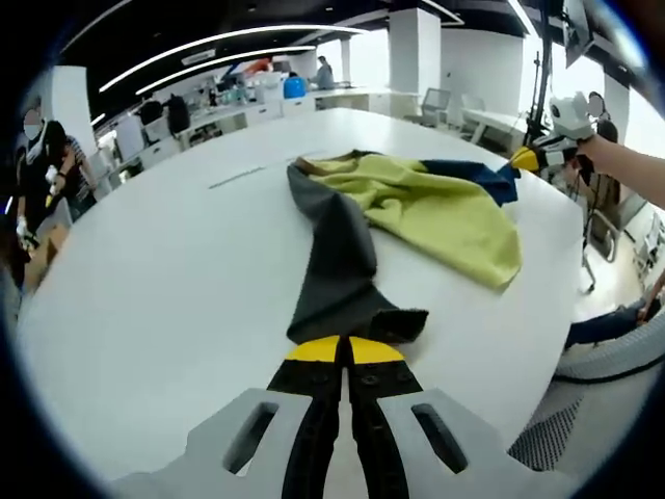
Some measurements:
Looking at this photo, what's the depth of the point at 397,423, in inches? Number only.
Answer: 1.9
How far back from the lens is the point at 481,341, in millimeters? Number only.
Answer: 157
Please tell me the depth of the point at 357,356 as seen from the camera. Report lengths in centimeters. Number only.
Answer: 9.0
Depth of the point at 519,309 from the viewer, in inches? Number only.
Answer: 6.7
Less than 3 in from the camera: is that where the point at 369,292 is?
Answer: No.
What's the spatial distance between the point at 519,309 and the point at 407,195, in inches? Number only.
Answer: 8.2
